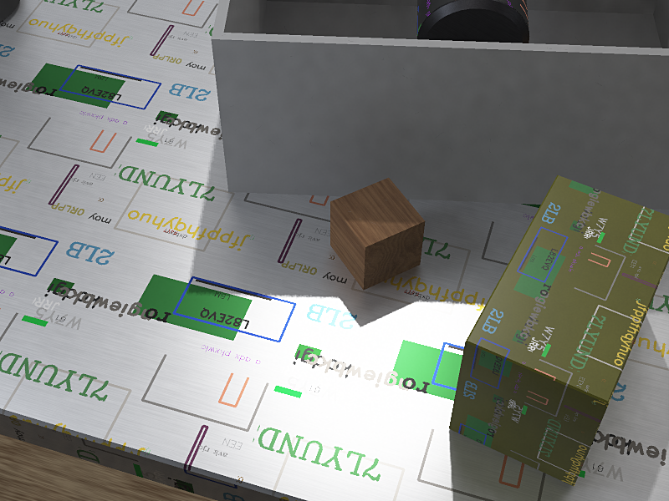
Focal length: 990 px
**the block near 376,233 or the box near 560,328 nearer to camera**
the box

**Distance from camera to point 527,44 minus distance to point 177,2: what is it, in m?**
-0.219 metres

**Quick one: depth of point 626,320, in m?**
0.463 metres

